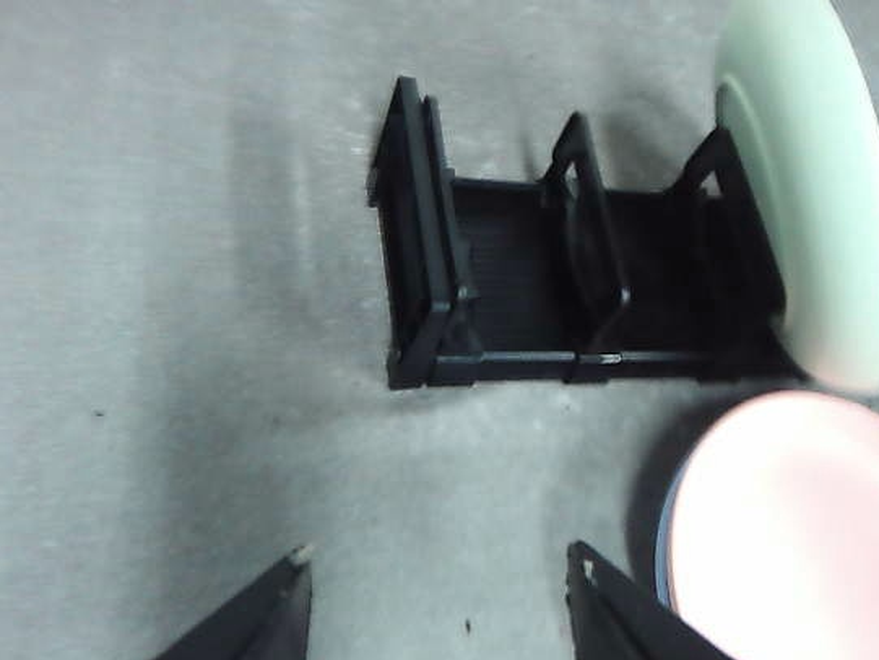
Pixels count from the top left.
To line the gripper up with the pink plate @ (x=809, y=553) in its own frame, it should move 18.5 cm to the right and 13.7 cm down.
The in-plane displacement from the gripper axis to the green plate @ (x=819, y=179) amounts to 13.7 cm to the right and 4.9 cm up.
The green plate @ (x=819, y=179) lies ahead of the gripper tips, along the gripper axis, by 17.5 cm.
